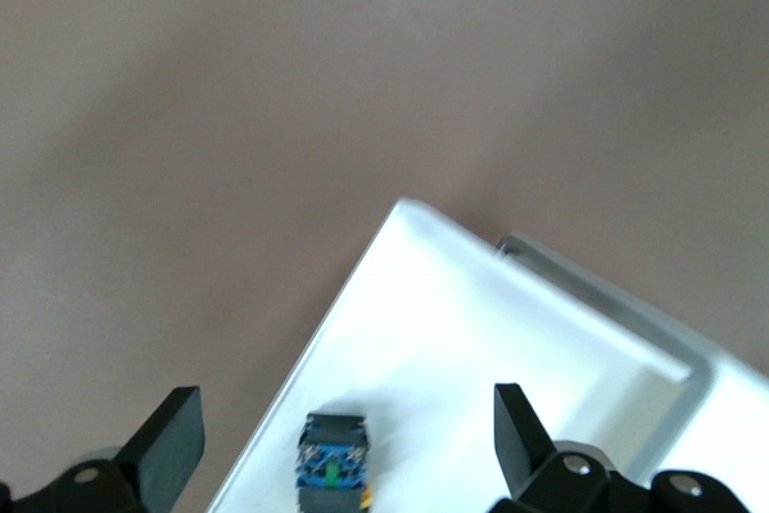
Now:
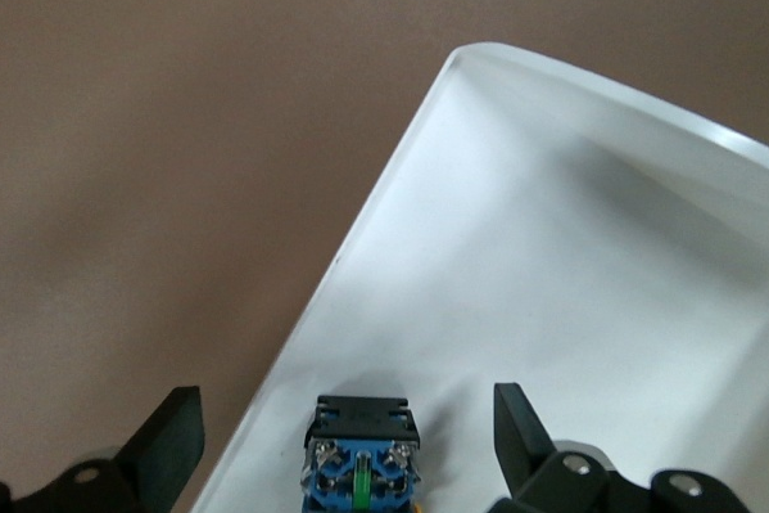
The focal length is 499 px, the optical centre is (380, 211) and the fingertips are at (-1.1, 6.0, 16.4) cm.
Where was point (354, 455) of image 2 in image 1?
[327, 454]
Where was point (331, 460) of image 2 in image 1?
[314, 457]
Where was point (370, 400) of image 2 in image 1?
[341, 418]
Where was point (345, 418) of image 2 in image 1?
[323, 430]
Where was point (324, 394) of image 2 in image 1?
[311, 412]
